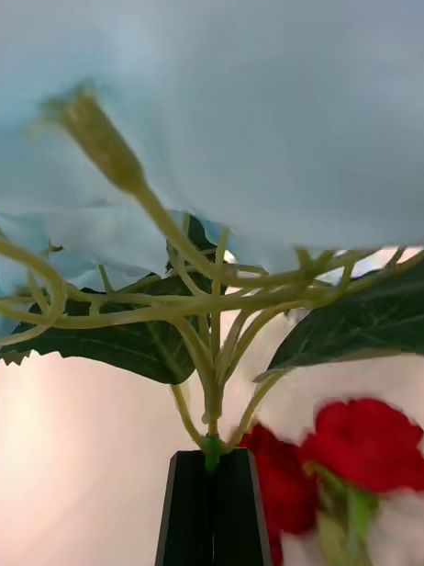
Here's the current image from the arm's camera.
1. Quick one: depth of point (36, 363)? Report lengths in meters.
0.606 meters.
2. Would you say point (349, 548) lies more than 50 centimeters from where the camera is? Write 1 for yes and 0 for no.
0
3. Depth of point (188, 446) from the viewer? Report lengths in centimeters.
37.9 centimeters.
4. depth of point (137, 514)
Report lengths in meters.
0.363 meters.
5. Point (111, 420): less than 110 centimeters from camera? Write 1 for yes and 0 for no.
1
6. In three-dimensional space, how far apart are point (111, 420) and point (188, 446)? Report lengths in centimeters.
12.6 centimeters.
